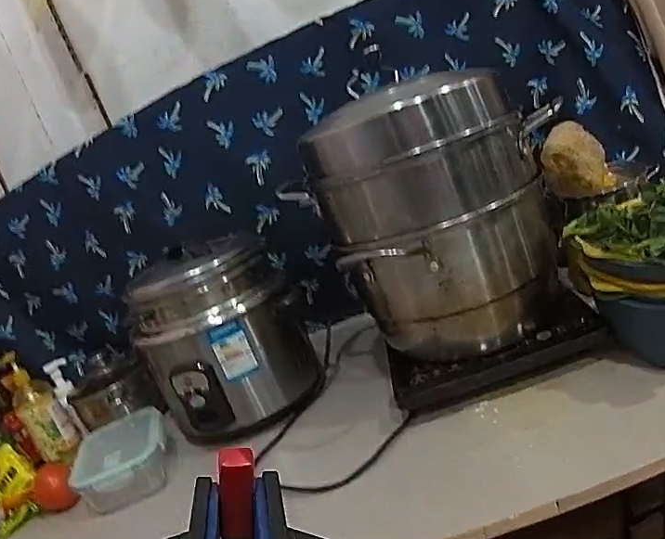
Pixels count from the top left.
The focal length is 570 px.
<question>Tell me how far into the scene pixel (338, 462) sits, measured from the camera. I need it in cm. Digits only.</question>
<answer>65.3</answer>
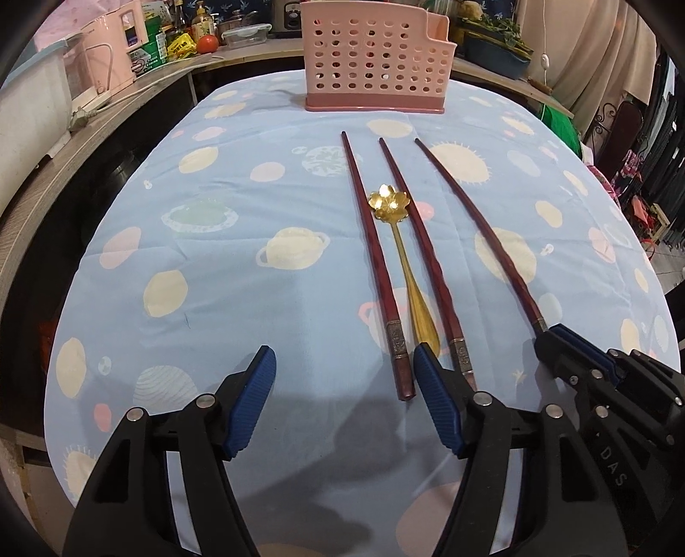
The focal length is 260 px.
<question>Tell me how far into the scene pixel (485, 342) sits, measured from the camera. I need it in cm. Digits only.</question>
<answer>12.8</answer>
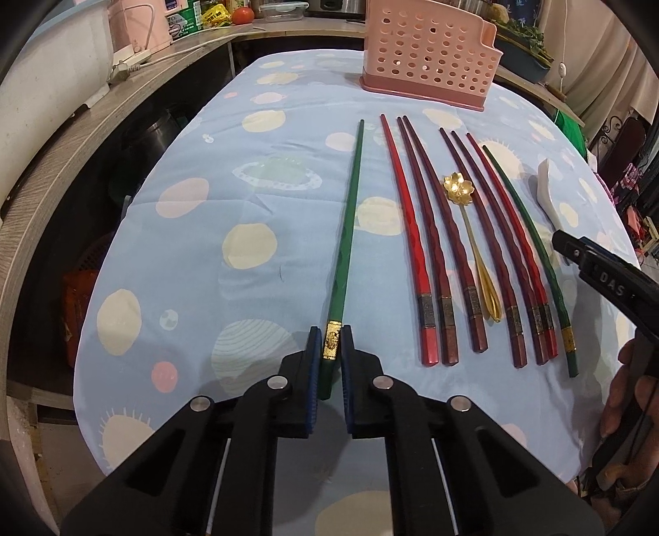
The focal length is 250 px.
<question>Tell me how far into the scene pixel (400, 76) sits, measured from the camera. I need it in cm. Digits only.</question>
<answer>24.5</answer>
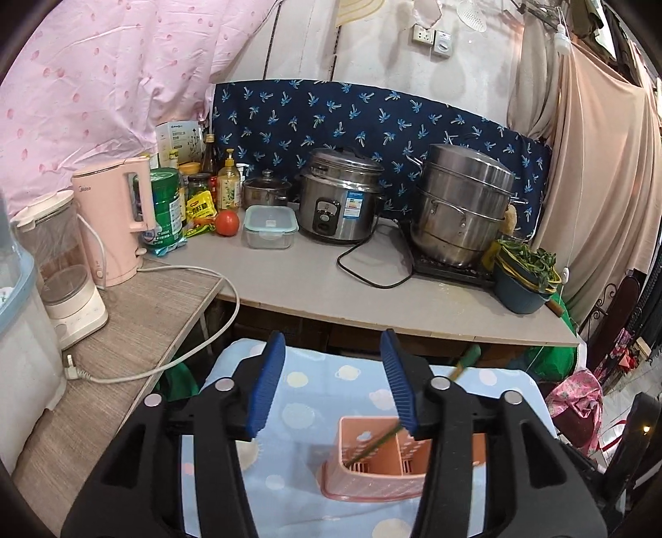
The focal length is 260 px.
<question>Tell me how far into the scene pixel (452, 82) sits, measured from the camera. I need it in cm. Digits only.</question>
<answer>76.9</answer>
